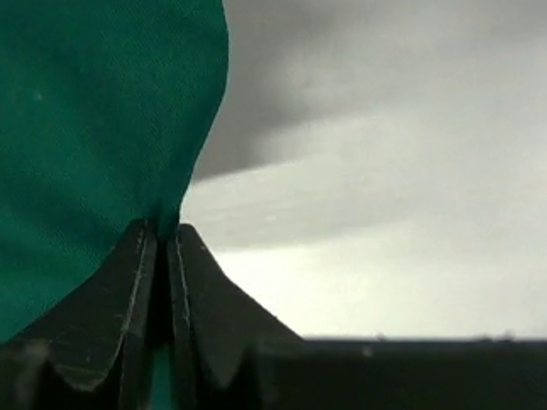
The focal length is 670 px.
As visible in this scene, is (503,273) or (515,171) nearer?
(515,171)

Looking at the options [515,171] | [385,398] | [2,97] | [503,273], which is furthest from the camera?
[503,273]

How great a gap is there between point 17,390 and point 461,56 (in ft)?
0.63

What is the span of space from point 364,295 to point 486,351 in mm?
227

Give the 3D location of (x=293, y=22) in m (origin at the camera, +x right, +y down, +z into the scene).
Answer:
(0.006, -0.056, 0.206)

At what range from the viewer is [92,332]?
8.3 centimetres

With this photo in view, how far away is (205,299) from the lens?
0.320ft

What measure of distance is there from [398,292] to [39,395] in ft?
0.74

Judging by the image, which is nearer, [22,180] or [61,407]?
[61,407]

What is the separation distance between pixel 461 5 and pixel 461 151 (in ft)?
0.16

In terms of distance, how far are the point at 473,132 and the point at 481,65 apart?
0.02 m

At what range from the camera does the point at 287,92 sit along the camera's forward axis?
0.22 meters

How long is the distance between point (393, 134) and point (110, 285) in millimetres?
143

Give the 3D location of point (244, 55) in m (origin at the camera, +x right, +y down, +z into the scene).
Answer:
(-0.009, -0.048, 0.213)

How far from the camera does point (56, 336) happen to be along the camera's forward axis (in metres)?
0.08

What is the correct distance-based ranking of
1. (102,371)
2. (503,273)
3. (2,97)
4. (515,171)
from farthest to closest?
(503,273), (515,171), (2,97), (102,371)

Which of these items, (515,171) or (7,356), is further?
(515,171)

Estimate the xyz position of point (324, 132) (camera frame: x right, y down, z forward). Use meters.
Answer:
(0.016, -0.024, 0.226)

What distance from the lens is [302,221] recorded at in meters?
0.24

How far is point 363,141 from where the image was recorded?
0.23 meters

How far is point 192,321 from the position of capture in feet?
0.29

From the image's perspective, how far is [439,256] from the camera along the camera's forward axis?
0.813 feet

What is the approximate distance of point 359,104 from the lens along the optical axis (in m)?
0.22
